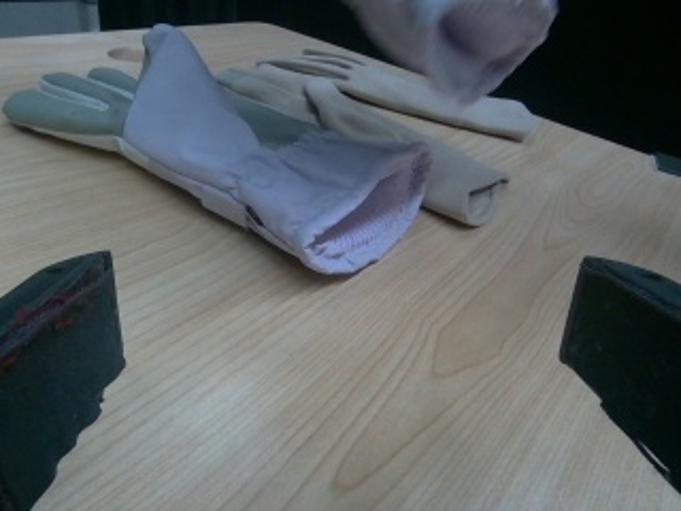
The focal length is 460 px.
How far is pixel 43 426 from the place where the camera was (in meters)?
0.061

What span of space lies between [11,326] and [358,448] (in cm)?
11.0

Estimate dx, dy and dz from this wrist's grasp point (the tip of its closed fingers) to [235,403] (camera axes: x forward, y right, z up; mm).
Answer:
(31, -33, -40)

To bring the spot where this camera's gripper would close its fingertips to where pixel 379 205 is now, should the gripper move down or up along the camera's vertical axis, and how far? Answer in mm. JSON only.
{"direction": "up", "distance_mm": 31}

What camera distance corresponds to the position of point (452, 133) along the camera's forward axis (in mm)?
386

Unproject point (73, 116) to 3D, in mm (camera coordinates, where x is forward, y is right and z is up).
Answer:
(244, -149, 78)

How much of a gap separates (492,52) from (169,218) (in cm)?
15.5

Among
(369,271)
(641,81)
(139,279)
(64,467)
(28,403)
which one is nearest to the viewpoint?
(28,403)

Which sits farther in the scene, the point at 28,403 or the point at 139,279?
the point at 139,279

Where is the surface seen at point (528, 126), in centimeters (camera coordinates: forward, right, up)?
(40.2, 15.7, 10.8)

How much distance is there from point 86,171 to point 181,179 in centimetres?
6.6

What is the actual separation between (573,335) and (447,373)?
0.086 metres

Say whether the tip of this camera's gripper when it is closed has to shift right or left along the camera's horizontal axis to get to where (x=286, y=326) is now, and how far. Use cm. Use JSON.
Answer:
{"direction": "left", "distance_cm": 2.0}

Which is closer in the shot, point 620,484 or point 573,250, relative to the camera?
point 620,484

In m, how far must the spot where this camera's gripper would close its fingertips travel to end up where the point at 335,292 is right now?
0.084

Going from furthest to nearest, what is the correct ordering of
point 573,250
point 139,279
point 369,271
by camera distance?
point 573,250, point 369,271, point 139,279

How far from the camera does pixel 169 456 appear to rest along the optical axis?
12.6cm

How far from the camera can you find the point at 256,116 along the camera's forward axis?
27.4 cm

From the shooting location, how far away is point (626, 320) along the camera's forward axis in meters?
0.081

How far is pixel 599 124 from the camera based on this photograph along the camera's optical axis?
0.471m

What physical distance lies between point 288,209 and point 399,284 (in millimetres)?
62

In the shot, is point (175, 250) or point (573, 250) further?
point (573, 250)

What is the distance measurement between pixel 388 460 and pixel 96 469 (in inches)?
3.27

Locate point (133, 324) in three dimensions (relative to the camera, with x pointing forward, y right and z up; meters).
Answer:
(0.161, -0.075, -0.025)

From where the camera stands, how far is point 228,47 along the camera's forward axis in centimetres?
48.9

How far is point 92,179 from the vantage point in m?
0.233

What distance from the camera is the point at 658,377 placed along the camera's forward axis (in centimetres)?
7.5
